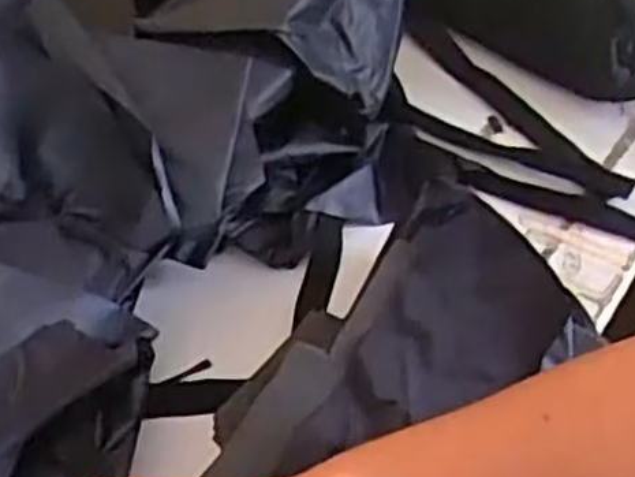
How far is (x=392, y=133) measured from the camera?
28.53 inches

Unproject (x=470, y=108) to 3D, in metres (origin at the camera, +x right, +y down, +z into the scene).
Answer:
(0.118, -0.100, 0.729)

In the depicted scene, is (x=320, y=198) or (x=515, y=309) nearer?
(x=515, y=309)

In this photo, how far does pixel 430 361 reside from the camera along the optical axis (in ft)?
1.666

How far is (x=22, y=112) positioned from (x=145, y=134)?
0.232ft

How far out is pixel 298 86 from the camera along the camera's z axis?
640 mm

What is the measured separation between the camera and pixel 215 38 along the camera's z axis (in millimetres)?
613

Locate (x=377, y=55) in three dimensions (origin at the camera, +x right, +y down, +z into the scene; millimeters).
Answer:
(43, -130, 680)

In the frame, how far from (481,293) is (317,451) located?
0.122 meters

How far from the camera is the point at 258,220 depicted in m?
0.651

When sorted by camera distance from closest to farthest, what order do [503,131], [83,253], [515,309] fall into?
[515,309] < [83,253] < [503,131]

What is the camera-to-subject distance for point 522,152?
0.693m

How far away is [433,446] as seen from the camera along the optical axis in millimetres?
365

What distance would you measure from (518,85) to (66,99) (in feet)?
1.147

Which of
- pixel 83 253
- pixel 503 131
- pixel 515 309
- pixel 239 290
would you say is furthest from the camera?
pixel 503 131

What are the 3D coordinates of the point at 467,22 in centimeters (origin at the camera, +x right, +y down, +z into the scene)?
(12.4, -17.7, 77.9)

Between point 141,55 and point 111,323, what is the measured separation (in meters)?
0.170

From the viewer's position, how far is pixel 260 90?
0.616m

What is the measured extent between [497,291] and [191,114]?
0.717ft

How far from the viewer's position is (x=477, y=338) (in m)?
0.510

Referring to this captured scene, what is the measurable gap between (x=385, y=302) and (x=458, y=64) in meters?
0.307

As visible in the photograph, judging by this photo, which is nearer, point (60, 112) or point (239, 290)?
point (60, 112)

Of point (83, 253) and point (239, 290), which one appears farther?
point (239, 290)
